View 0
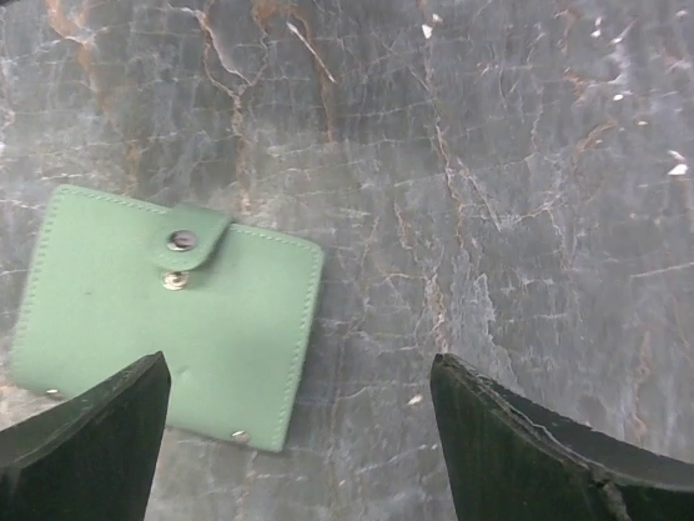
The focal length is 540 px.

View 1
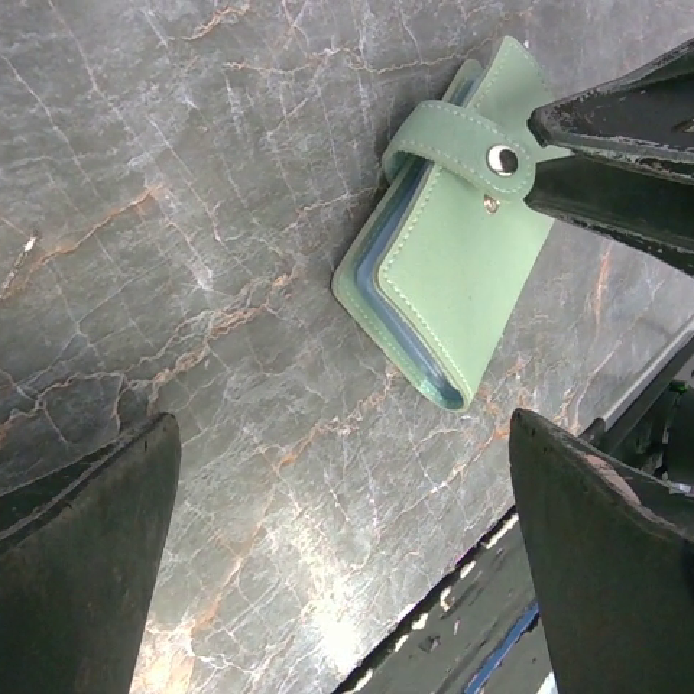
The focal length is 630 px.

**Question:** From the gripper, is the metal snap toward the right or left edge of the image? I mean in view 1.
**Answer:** right

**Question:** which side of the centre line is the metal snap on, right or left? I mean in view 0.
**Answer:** left

